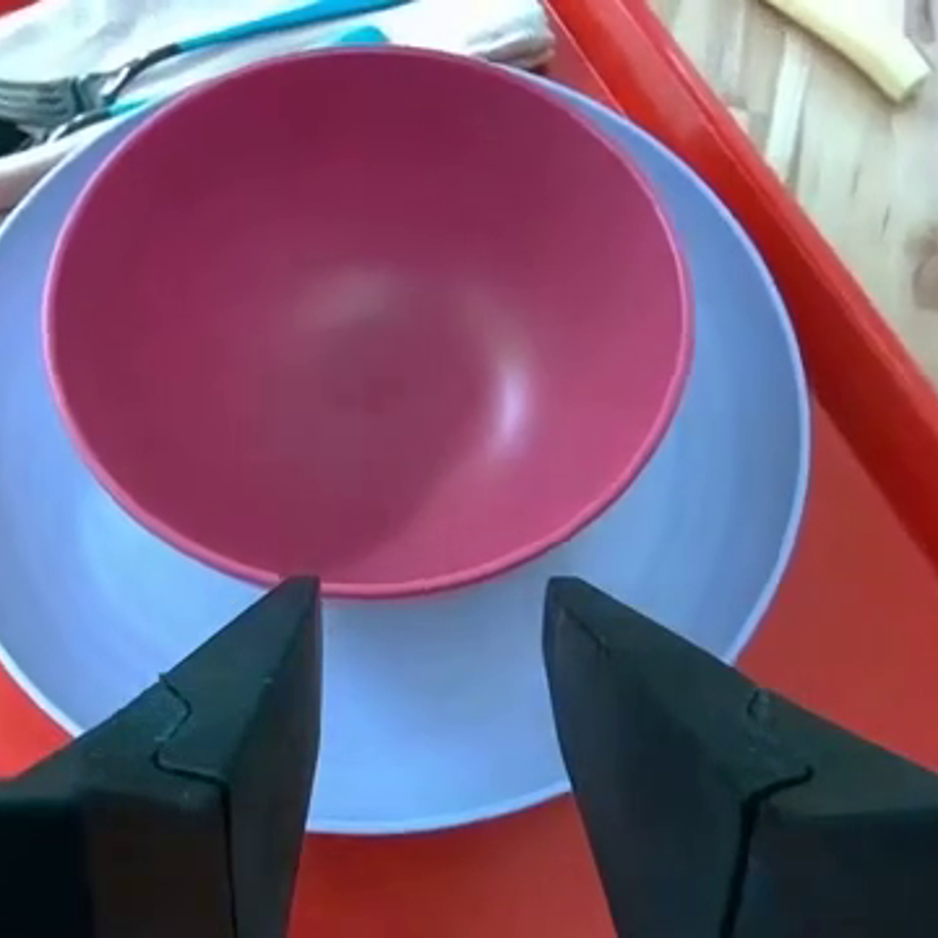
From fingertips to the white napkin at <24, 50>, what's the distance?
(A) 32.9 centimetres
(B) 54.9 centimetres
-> A
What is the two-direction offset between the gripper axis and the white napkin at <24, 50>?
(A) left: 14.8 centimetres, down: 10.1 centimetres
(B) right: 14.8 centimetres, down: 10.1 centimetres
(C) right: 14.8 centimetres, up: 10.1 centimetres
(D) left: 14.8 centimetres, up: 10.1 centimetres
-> D
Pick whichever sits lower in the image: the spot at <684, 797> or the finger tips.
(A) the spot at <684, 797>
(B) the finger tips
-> A
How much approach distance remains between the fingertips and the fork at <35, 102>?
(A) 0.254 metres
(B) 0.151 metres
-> A
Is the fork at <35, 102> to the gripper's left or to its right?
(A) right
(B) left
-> B
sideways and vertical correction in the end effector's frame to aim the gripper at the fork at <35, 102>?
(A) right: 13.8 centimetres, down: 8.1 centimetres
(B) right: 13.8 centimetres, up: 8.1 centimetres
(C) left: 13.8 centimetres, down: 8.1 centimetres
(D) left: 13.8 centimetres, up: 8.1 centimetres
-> D
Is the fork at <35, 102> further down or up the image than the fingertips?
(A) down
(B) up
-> B
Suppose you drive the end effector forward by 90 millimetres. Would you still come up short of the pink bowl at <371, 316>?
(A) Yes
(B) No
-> A
